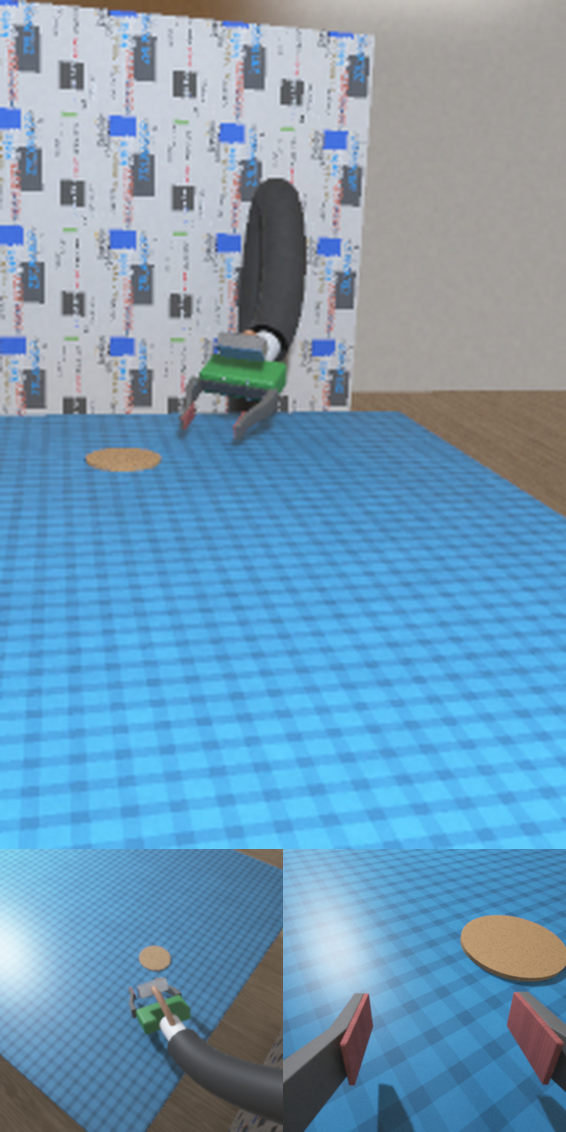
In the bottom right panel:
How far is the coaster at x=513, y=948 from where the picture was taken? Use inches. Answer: 7.2 in
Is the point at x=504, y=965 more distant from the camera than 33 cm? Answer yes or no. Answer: no
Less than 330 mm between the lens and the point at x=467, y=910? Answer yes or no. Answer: yes
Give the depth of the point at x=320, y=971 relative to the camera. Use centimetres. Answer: 15.7 cm
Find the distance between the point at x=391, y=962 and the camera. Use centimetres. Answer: 16.8 cm
